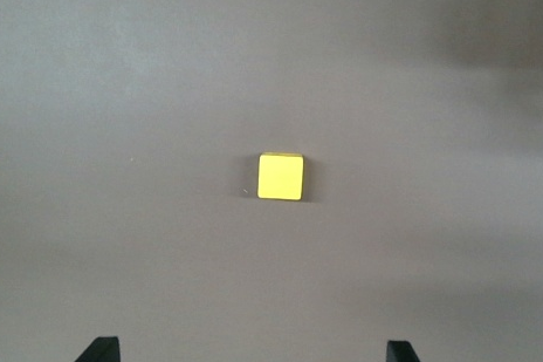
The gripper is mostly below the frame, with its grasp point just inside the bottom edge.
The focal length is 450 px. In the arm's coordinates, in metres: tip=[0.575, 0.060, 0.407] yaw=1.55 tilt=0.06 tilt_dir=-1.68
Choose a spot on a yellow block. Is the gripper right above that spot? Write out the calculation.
Yellow block: at (282, 177)
Spot straight below the gripper: (293, 197)
Error right in the picture ~ -0.011 m
Error up in the picture ~ 0.032 m
Picture right, in the arm's axes = (cos(yaw), sin(yaw)) = (cos(1.55), sin(1.55)) = (0.021, 1.000)
Picture up, in the arm's axes = (-sin(yaw), cos(yaw)) = (-1.000, 0.021)
Move = error right * picture right + error up * picture up = -0.011 * (0.021, 1.000) + 0.032 * (-1.000, 0.021) = (-0.032, -0.010) m
Goal = tip + move = (0.575, 0.060) + (-0.032, -0.010) = (0.543, 0.050) m
Length of the move = sqrt((-0.032)**2 + (-0.010)**2) = 0.034 m
Lined up (within 0.02 m)? 0.034 >= 0.02, so no
